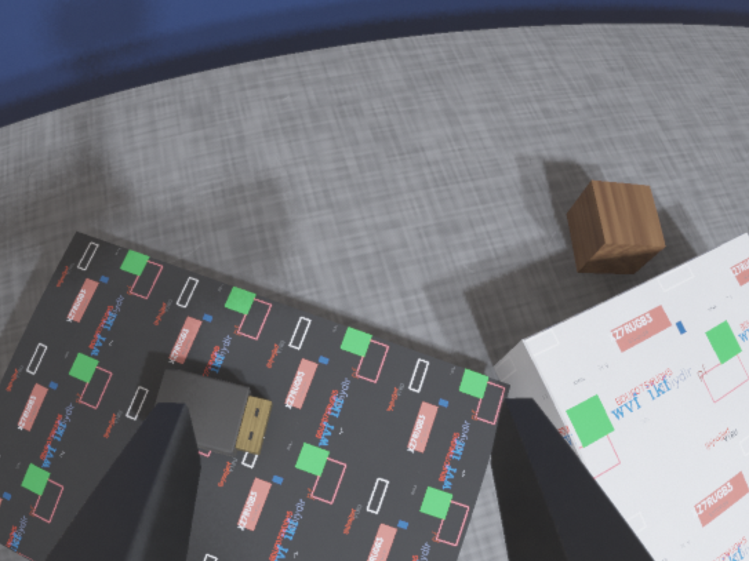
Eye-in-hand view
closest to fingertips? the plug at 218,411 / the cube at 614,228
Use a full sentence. Between the plug at 218,411 and the cube at 614,228, the closer to the fingers is the plug.
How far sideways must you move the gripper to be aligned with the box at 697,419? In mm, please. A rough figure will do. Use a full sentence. The lateral move that lines the hand up with the box at 697,419 is 151 mm right.
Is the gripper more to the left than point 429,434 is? Yep.
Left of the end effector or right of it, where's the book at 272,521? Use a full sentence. Relative to the gripper, the book at 272,521 is on the left.
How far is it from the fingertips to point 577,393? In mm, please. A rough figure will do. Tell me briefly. The separation between the fingertips and point 577,393 measures 143 mm.
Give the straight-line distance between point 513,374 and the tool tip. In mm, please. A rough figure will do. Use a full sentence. The Euclidean distance from the gripper fingertips to point 513,374 is 154 mm.
